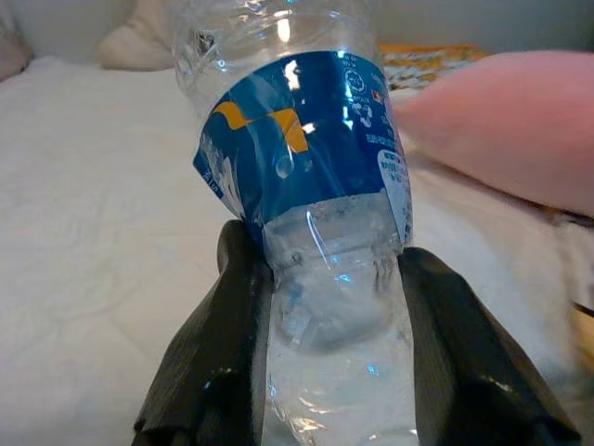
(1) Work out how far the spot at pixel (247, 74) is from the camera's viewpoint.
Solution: about 9.6 centimetres
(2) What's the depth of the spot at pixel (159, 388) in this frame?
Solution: about 6.3 centimetres
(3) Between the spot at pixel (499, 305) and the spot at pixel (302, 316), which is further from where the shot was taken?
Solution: the spot at pixel (499, 305)
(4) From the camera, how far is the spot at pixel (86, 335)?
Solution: about 29.3 centimetres
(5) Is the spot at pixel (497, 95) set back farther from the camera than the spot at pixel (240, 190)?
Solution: yep
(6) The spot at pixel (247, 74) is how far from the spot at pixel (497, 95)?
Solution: about 43.0 centimetres
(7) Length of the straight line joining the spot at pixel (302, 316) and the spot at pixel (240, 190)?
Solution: about 3.7 centimetres
